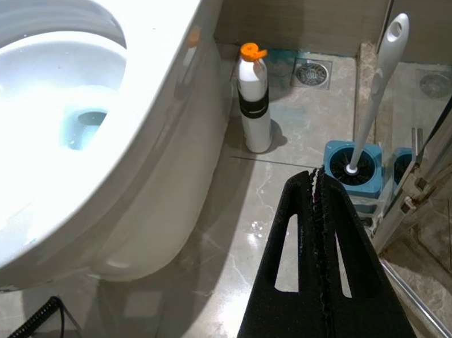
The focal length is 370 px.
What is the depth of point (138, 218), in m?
0.55
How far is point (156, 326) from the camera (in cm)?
69.9
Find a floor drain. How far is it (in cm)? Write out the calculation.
Location: (311, 74)
Edge pixels: (295, 74), (327, 74)
Size in the image = 327 - 295 = 32 px
Actual size ≈ 8.3 cm
Depth = focal length * actual size / size in the image = 370 * 8.3 / 32 = 96.0 cm
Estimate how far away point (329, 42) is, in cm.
96.4
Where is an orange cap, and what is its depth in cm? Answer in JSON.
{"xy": [250, 50], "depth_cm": 63.3}
